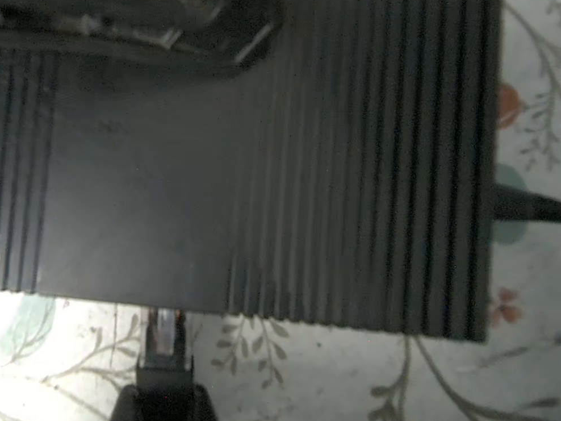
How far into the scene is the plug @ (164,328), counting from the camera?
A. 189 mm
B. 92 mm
B

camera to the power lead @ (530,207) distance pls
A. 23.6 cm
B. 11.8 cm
B

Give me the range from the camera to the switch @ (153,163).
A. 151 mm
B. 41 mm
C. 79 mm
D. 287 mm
C

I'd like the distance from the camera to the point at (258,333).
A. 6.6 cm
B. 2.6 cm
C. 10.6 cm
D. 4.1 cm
C

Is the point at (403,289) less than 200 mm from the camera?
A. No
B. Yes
B

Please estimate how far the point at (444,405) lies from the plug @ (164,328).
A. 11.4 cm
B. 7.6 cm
B

